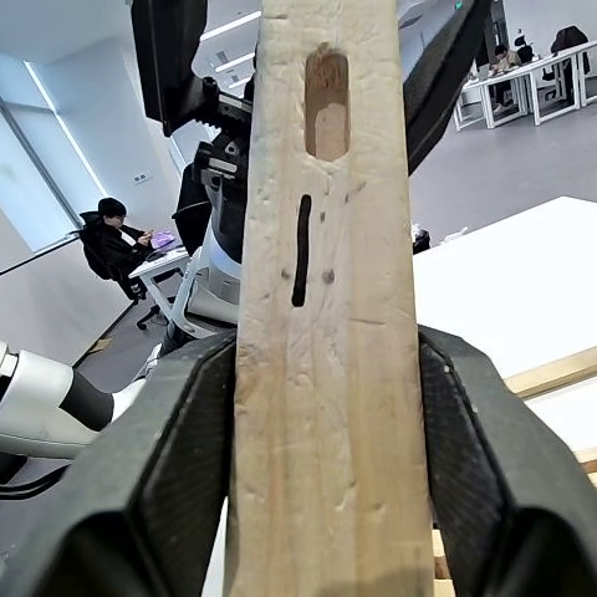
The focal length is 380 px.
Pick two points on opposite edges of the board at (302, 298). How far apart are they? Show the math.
Real span ≈ 3.8 cm
Opposite edges: (240, 298), (413, 298)
Span in pixels = 413 - 240 = 173 px
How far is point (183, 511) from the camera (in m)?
0.061
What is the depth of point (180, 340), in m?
0.301
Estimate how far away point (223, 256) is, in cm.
20.2
